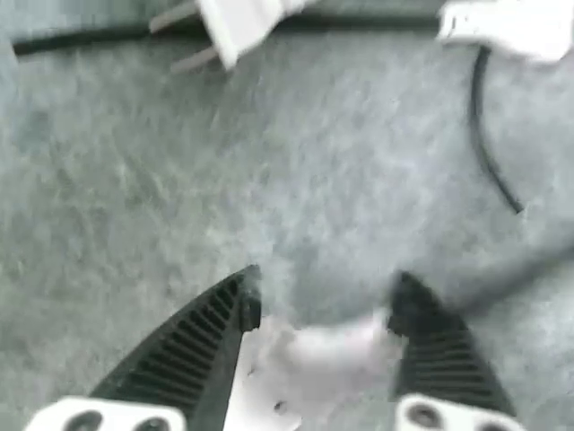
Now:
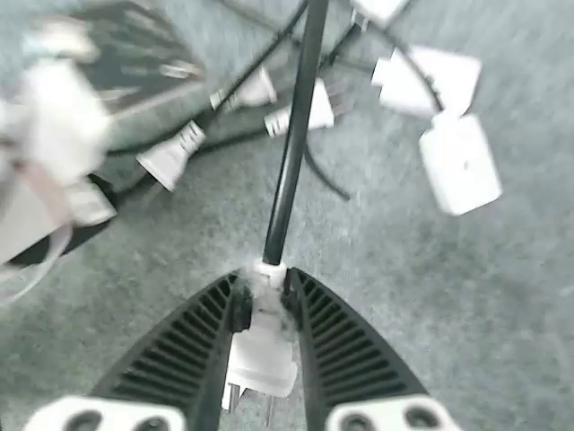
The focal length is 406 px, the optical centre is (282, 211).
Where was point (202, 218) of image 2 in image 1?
[260, 143]
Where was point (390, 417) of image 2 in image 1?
on the gripper
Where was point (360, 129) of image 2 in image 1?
out of view
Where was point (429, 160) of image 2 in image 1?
out of view
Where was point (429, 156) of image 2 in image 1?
out of view
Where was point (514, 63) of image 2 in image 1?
out of view
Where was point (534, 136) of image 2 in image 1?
out of view
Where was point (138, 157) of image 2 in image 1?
out of view
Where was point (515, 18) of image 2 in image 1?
out of view
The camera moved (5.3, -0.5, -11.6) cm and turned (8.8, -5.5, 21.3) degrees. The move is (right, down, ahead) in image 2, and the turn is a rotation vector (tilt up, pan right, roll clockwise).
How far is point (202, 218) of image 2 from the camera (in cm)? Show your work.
In image 1: (260, 143)
Lens distortion: small
Without the rotation = (260, 143) rotated by (-8.8, 5.5, -21.3) degrees = (287, 210)
Parallax in x = 287 - 202 = 85 px
Pixels from centre = 287 - 282 = 5 px
Depth = (focal length · move right - pixels from centre · move ahead) / parallax = (406 · 5.3 - 5 · (-11.6)) / 85 = (2151.8 - (-58)) / 85 = 2209.8 / 85 = 26.0 cm
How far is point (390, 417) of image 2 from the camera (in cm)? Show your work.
In image 1: it moves with the camera, so can't triangulate
Depth by eye ≈ 7.5 cm
